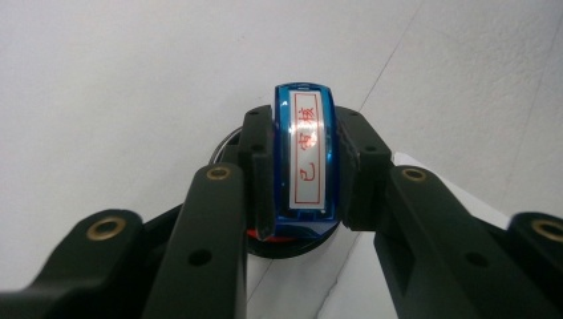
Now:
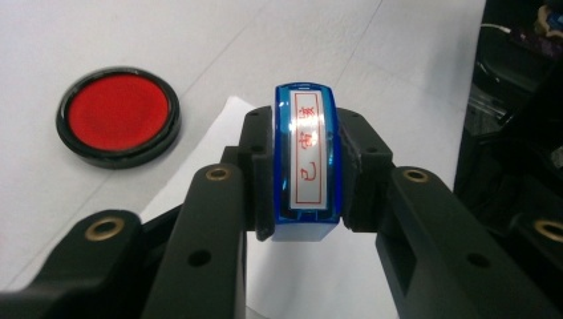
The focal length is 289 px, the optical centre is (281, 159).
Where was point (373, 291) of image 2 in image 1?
out of view
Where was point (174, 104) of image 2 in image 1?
hidden
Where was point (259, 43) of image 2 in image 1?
[418, 67]
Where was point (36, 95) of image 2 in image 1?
[169, 150]
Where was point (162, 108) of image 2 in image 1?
hidden
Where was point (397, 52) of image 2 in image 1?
out of view
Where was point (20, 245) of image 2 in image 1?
out of view
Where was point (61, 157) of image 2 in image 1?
hidden
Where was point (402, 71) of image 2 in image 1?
out of view
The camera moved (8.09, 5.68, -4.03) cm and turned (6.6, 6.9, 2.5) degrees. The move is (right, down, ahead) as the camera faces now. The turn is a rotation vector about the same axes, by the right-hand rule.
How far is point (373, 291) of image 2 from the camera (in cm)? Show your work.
Match in image 1: out of view, so can't triangulate
Depth ≈ 16.2 cm
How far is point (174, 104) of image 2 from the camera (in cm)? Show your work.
Match in image 1: hidden, so can't triangulate
Depth ≈ 18.3 cm
